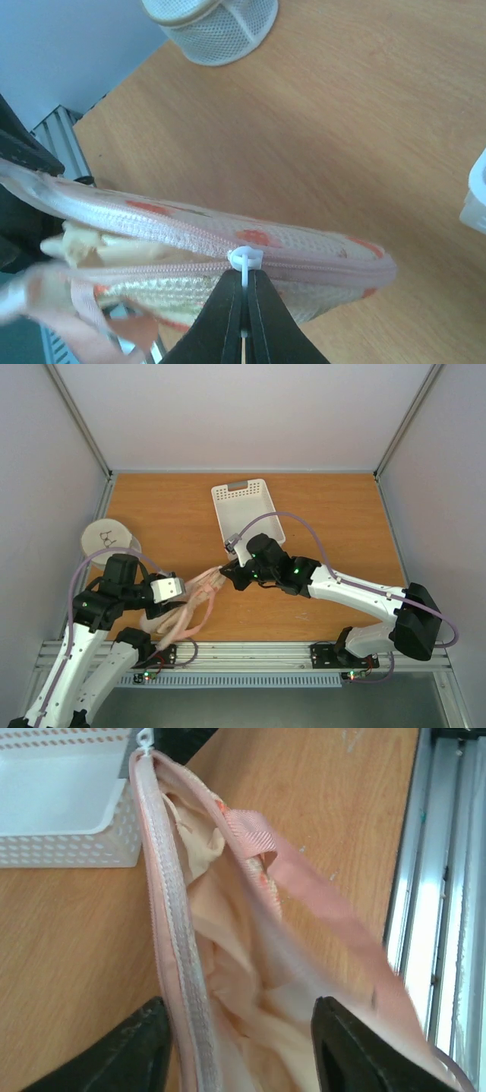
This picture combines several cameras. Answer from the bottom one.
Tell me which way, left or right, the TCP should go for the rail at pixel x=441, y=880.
right
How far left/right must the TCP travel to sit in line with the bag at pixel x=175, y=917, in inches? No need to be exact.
left by 1 in
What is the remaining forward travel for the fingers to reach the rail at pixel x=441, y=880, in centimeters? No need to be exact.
21 cm
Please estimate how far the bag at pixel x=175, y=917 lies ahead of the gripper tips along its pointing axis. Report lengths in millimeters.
17 mm
